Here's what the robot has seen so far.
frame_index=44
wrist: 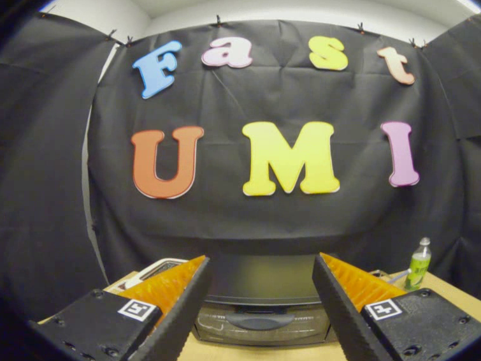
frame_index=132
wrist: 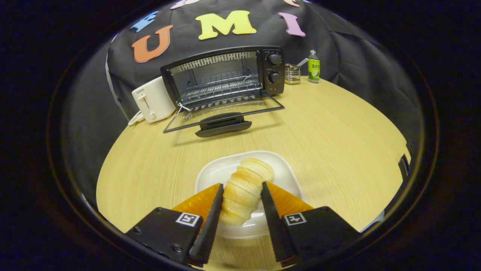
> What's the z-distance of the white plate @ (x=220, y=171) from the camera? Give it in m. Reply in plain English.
Looks like 0.192 metres.
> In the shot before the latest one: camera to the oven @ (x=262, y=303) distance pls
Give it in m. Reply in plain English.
It's 0.281 metres away.
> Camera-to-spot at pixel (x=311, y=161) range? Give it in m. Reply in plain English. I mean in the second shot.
It's about 0.181 metres away.
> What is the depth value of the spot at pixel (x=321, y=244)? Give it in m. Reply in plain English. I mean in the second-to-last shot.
Roughly 0.660 metres from the viewpoint.
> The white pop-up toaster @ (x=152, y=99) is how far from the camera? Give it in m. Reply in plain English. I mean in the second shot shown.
Its depth is about 0.288 metres.
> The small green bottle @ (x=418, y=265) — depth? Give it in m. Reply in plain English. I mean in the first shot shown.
I'd estimate 0.358 metres.
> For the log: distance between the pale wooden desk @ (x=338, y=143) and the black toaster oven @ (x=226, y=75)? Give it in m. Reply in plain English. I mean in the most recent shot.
Somewhere around 0.507 metres.
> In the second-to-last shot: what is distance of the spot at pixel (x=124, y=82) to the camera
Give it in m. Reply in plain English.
0.831 metres from the camera.
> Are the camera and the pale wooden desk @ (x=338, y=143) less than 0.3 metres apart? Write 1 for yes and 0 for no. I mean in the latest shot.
1
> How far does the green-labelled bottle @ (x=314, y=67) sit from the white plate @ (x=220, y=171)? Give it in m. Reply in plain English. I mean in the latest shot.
I'd say 0.606 metres.
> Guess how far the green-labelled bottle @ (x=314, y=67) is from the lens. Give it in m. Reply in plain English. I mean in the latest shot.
0.394 metres or so.
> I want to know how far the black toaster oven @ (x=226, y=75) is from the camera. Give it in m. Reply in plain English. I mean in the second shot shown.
About 0.466 metres from the camera.
